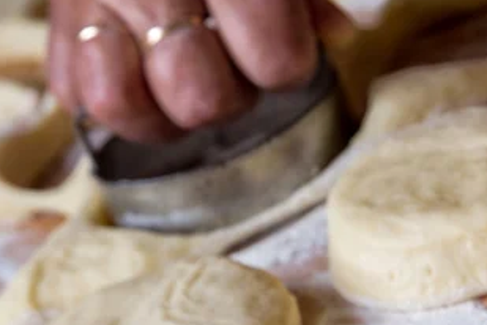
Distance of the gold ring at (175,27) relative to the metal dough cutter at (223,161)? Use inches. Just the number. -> 1.6
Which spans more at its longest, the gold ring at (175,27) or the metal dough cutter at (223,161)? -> metal dough cutter
